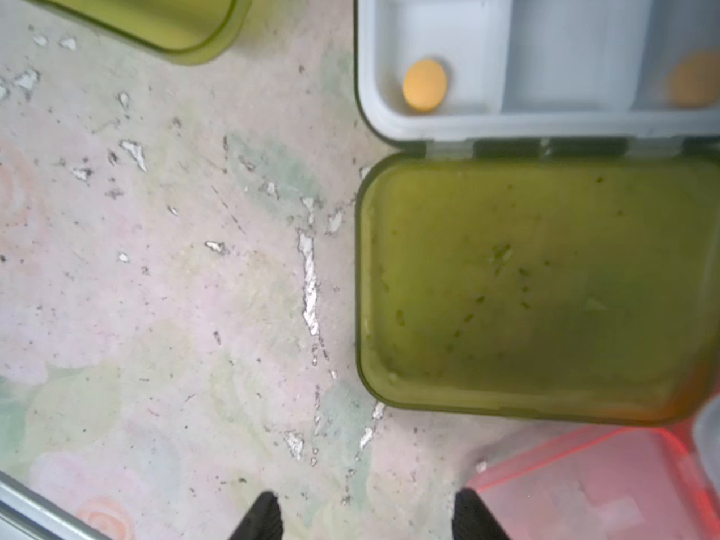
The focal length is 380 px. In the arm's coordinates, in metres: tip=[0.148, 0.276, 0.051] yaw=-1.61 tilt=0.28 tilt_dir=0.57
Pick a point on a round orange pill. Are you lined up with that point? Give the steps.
Round orange pill: at (426, 76)
Going straight down, the gripper lands at: (376, 413)
Gap right in the image ≈ 0.012 m
Gap up in the image ≈ 0.099 m
Image right, in the arm's axes = (cos(yaw), sin(yaw)) = (cos(-1.61), sin(-1.61)) = (-0.039, -0.999)
Image up, in the arm's axes = (-sin(yaw), cos(yaw)) = (0.999, -0.039)
Move = gap right × image right + gap up × image up = 0.012 × (-0.039, -0.999) + 0.099 × (0.999, -0.039) = (0.098, -0.016) m
New position = tip + move = (0.148, 0.276) + (0.098, -0.016) = (0.246, 0.260) m
Length of the move = √(0.098² + (-0.016)²) = 0.099 m
Lined up (within 0.02 m)? 0.099 ≥ 0.02, so no
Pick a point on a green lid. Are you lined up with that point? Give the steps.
Green lid: at (547, 279)
Going straight down, the gripper lands at: (376, 413)
Gap right in the image ≈ 0.050 m
Gap up in the image ≈ 0.047 m
Image right, in the arm's axes = (cos(yaw), sin(yaw)) = (cos(-1.61), sin(-1.61)) = (-0.039, -0.999)
Image up, in the arm's axes = (-sin(yaw), cos(yaw)) = (0.999, -0.039)
Move = gap right × image right + gap up × image up = 0.050 × (-0.039, -0.999) + 0.047 × (0.999, -0.039) = (0.045, -0.052) m
New position = tip + move = (0.148, 0.276) + (0.045, -0.052) = (0.193, 0.224) m
Length of the move = √(0.045² + (-0.052)²) = 0.069 m
Lined up (within 0.02 m)? 0.069 ≥ 0.02, so no
